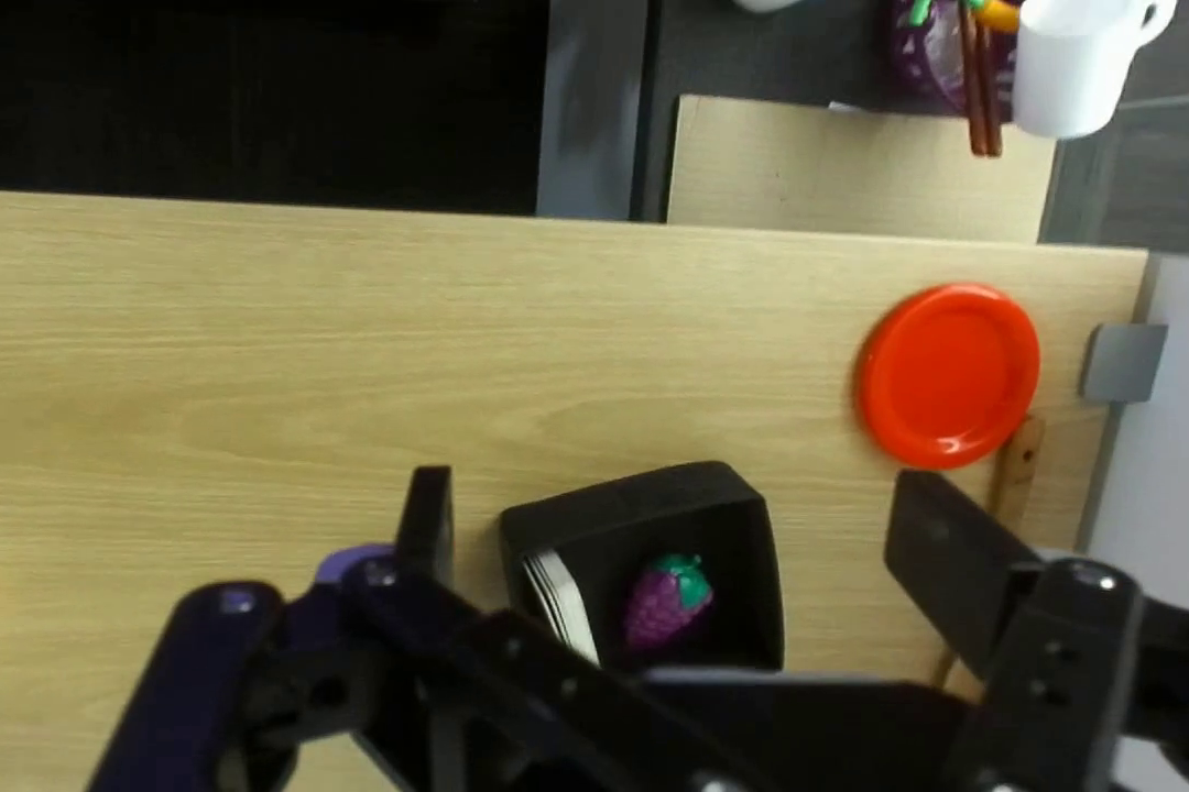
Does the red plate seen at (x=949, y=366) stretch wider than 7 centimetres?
Yep

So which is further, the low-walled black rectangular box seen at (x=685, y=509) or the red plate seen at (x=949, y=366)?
The red plate

